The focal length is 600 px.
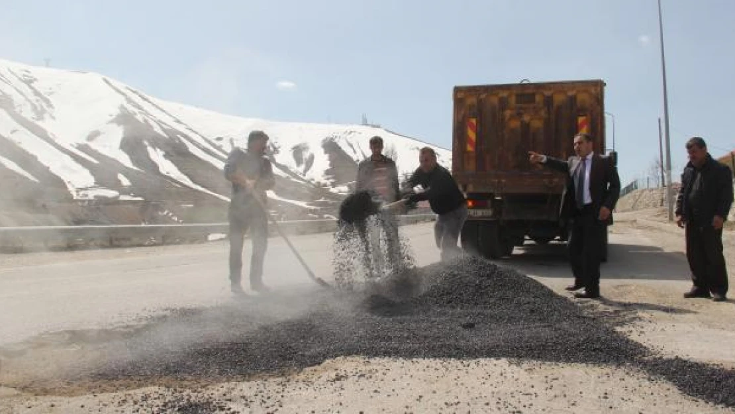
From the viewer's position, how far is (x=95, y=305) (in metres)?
5.88

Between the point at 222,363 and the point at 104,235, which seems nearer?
the point at 222,363

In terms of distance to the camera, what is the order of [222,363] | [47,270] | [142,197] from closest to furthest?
[222,363] → [47,270] → [142,197]

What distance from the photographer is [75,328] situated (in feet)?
15.8

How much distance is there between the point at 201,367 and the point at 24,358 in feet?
4.21

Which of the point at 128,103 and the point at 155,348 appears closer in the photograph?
the point at 155,348

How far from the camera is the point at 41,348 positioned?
4.20 metres

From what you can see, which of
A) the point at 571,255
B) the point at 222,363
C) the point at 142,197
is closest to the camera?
the point at 222,363

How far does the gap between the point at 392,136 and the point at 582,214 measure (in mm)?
67401

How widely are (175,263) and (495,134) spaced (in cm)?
589

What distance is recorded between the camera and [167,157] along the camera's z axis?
40.1m

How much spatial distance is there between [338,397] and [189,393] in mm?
797

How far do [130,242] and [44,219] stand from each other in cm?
380

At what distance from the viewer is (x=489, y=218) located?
32.1 ft

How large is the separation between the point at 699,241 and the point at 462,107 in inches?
187

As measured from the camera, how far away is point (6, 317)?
522 centimetres

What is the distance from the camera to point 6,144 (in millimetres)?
29234

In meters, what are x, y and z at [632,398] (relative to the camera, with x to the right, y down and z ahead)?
(1.38, 0.99, 3.11)

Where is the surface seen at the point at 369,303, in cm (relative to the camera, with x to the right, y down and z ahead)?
(2, 89, 553)

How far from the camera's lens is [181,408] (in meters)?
2.97

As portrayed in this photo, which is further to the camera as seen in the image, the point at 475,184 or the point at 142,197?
the point at 142,197

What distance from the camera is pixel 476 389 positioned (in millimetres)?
3252

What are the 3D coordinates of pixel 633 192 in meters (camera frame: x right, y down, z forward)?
(26.58, -1.46, 59.91)
